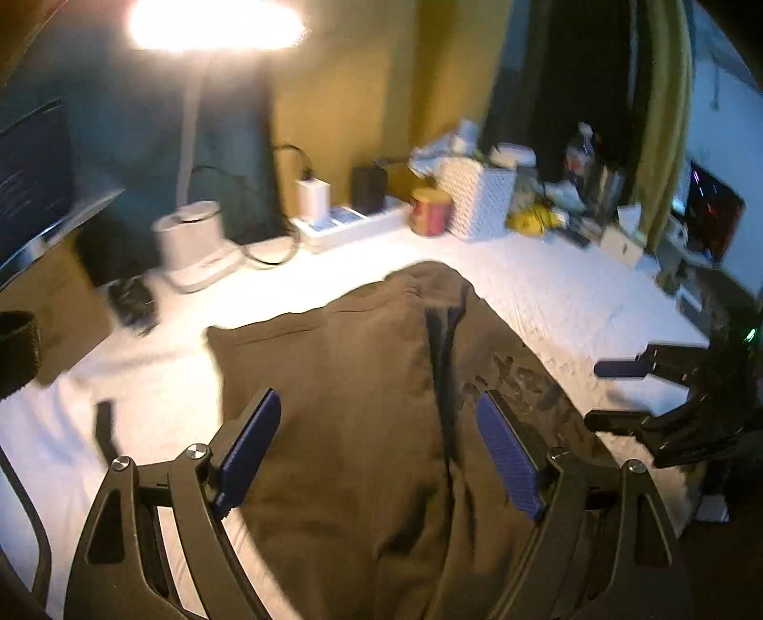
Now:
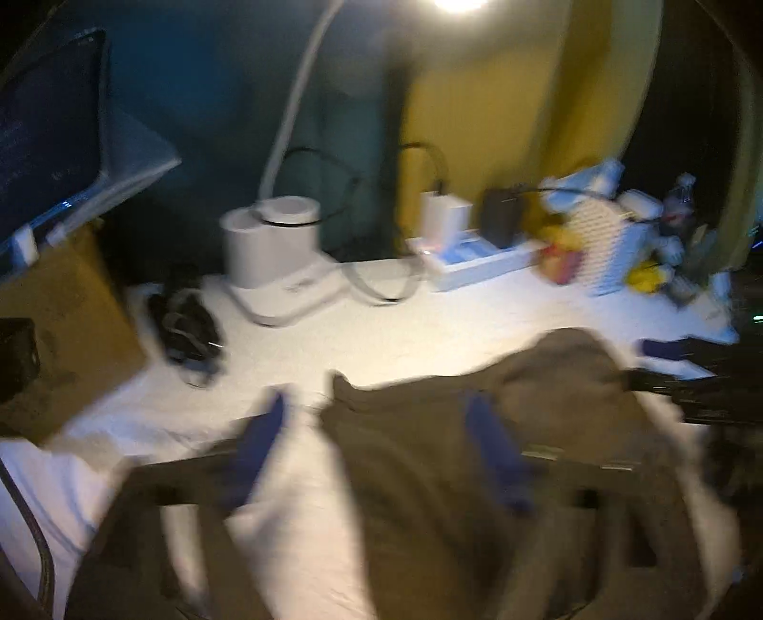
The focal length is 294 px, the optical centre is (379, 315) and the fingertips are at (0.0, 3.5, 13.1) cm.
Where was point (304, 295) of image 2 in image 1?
[213, 269]
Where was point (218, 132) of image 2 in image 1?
[146, 165]
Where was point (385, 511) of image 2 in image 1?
[248, 410]
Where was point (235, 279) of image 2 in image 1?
[166, 265]
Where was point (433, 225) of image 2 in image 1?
[305, 204]
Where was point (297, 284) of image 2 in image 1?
[209, 262]
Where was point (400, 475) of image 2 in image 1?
[262, 384]
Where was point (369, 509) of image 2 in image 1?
[240, 411]
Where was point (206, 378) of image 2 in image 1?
[146, 331]
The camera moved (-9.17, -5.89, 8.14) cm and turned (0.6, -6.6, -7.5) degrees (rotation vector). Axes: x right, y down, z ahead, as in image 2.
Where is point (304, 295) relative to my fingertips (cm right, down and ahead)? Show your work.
In image 1: (213, 269)
Lens distortion: too large to triangulate
Depth by eye ~ 25.4 cm
Right of the camera ~ -6.7 cm
Down from the camera ~ -1.7 cm
Offset = (right, down, depth) - fingertips = (-6.7, -1.7, 25.4) - (0.0, 3.5, 13.1) = (-6.7, -5.2, 12.3) cm
Between the fingers? no
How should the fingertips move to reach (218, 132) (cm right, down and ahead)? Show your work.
In image 1: (146, 165)
Lens distortion: too large to triangulate
Depth by eye ~ 17.8 cm
Right of the camera ~ -13.2 cm
Down from the camera ~ -14.9 cm
Offset = (right, down, depth) - fingertips = (-13.2, -14.9, 17.8) - (0.0, 3.5, 13.1) = (-13.2, -18.4, 4.7) cm
Between the fingers? no
